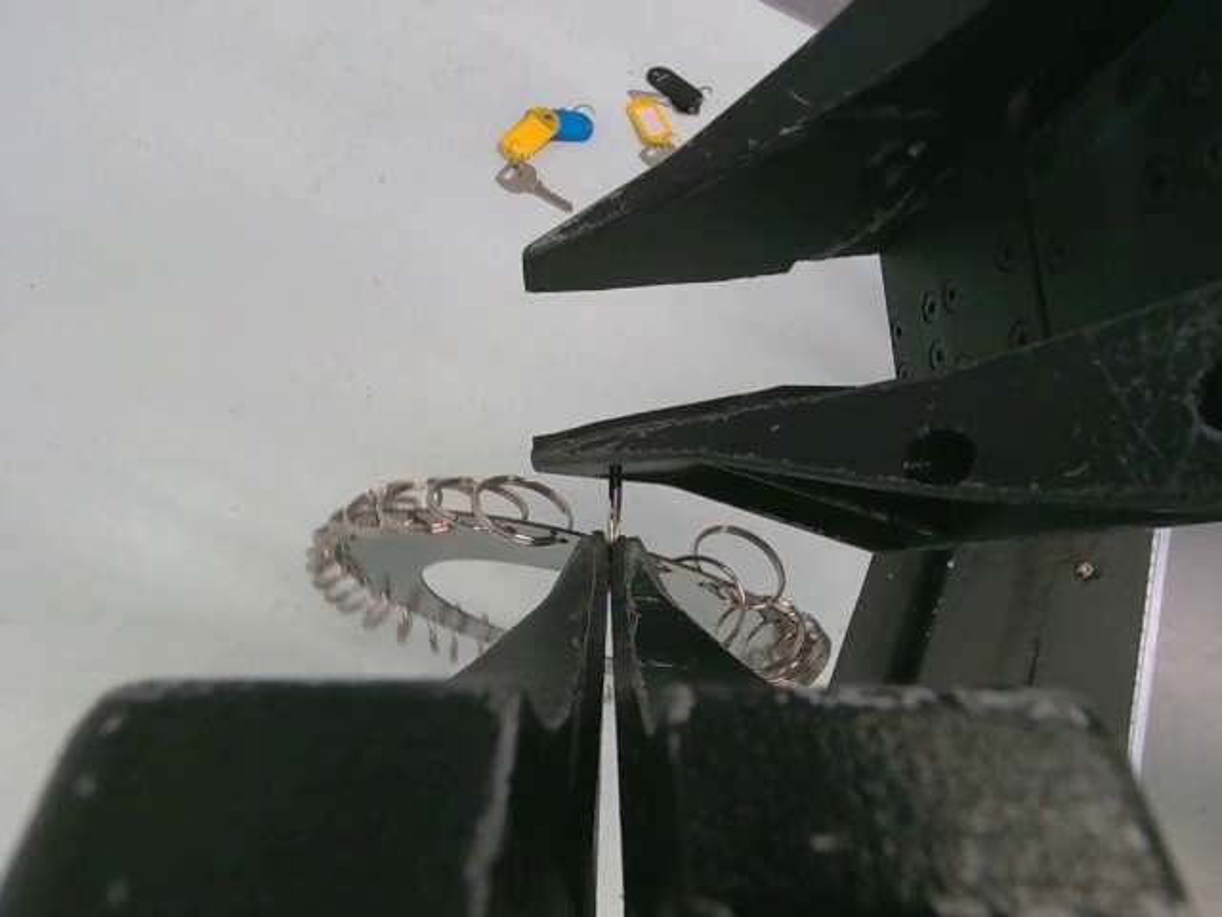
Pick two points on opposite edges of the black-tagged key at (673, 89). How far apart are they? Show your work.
Real size ≈ 4.7 cm
Edge pixels: (648, 73), (699, 106)
Apparent size = √((699 - 648)² + (106 - 73)²) = 61 px
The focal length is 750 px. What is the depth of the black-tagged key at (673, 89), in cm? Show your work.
Distance from the camera = focal length · real size / apparent size = 750 · 4.7 / 61 = 57.8 cm
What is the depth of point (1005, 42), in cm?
11.1
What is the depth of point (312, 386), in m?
0.395
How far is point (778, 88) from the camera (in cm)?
12.8
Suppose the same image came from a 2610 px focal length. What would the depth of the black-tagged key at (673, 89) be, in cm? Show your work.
Distance from the camera = focal length · real size / apparent size = 2610 · 4.7 / 61 = 201.1 cm
